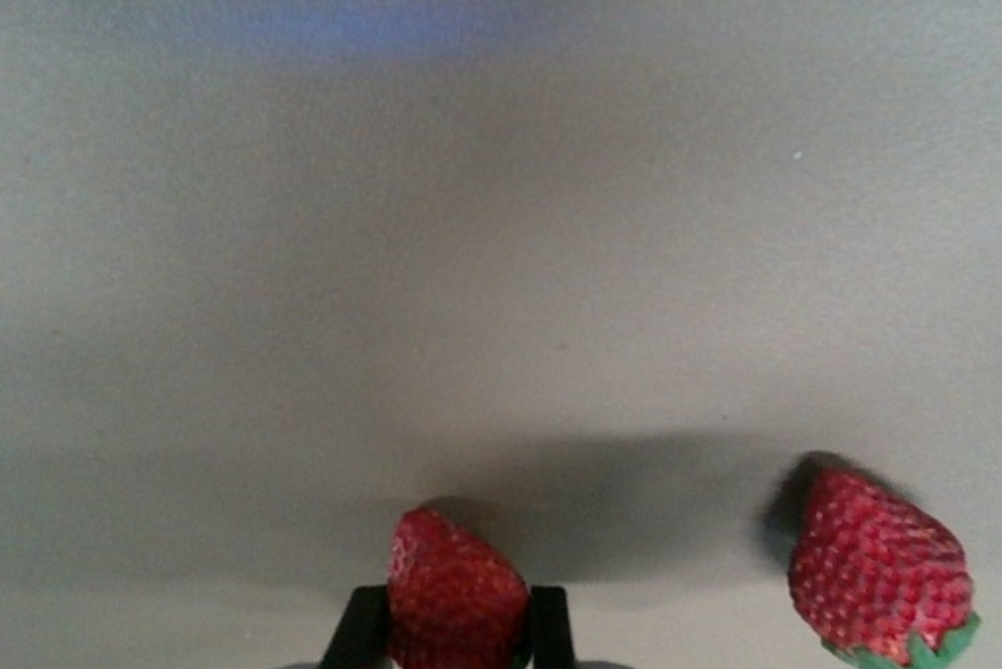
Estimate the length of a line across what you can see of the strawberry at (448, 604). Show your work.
Actual size ≈ 2.7 cm
Edges: (389, 604), (529, 604)
Size in the image = 529 - 389 = 140 px
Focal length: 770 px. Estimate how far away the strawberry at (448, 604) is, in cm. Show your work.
Depth = focal length * actual size / size in the image = 770 * 2.7 / 140 = 14.8 cm
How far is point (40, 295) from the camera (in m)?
0.13
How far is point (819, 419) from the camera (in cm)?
13.9
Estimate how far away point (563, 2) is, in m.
0.10
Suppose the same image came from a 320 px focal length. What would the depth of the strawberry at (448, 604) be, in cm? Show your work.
Depth = focal length * actual size / size in the image = 320 * 2.7 / 140 = 6.2 cm
